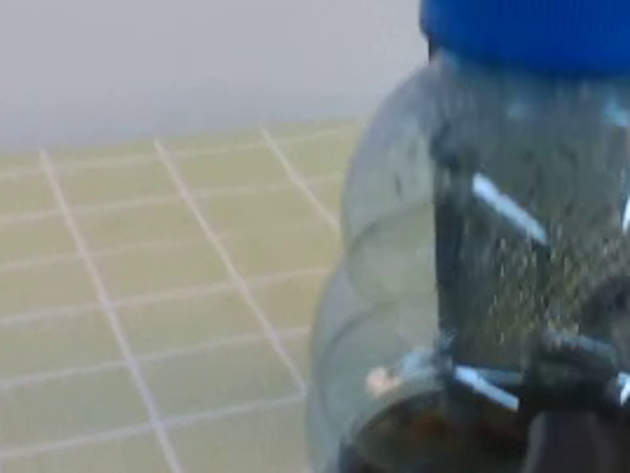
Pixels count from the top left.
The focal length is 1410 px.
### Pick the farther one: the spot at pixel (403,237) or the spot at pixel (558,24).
The more distant is the spot at pixel (403,237).

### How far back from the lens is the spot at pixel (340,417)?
220 mm or so.

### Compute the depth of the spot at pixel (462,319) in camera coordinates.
Depth: 203 mm.

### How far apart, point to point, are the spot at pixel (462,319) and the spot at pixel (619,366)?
They're about 24 mm apart.

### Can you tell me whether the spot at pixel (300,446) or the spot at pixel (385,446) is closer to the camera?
It's the spot at pixel (385,446).

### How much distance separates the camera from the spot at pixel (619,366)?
Its depth is about 202 mm.

